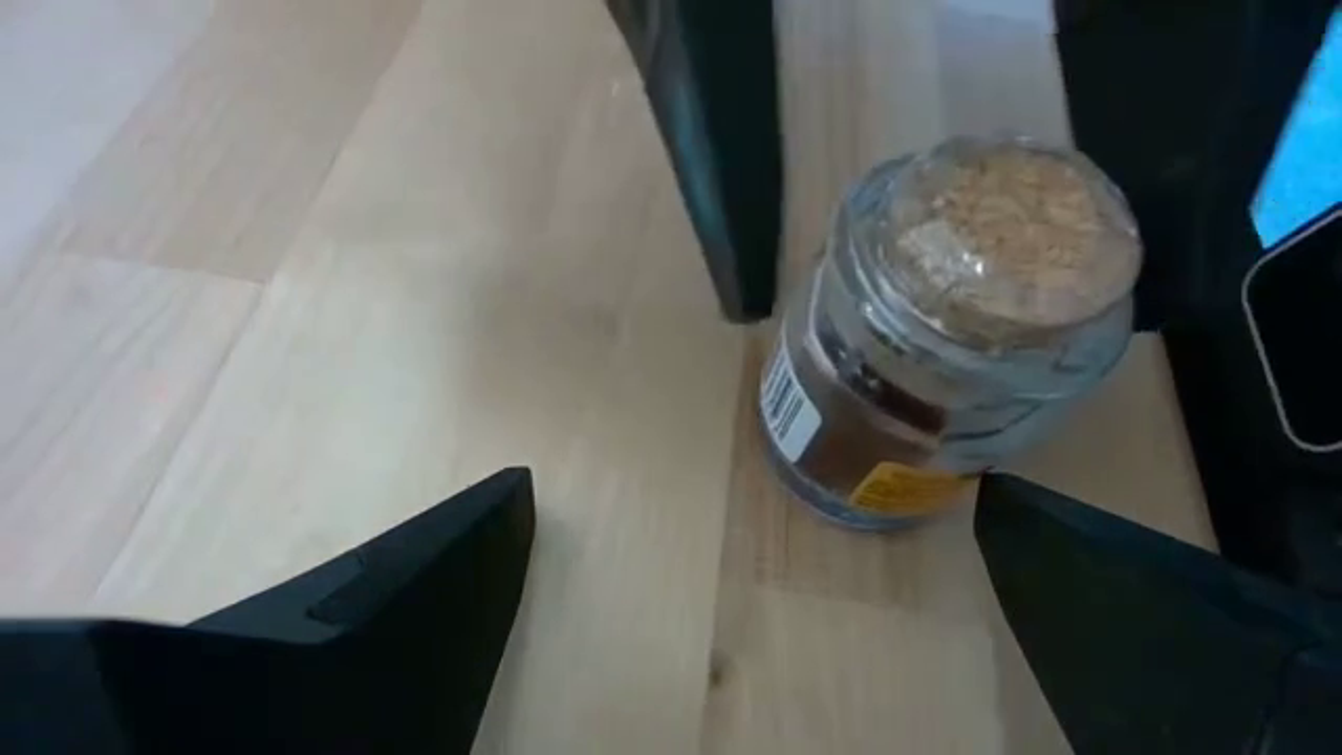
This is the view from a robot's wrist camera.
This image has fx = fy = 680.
- Teleop here, how wide is the jar so I can set the jaws (centimeters)?
= 3.8
- Depth reading at the jar (centimeters)?
= 7.3
- Let me know the length of the jar. Measure in centimeters.
= 6.0
